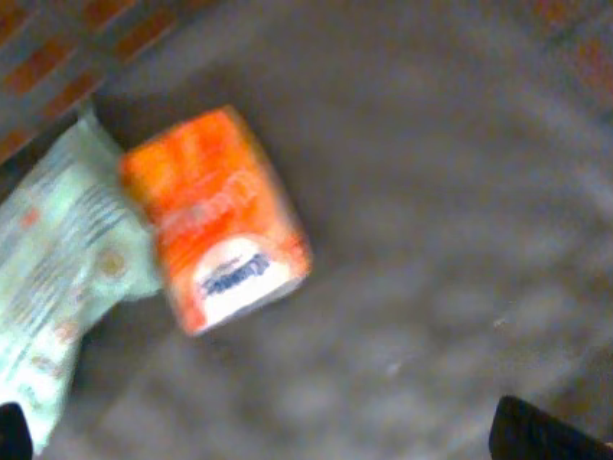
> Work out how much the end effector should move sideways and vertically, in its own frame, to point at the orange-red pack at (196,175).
25 millimetres left, 23 millimetres up.
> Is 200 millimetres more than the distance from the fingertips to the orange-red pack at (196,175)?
Yes.
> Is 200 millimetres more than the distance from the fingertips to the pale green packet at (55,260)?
Yes.
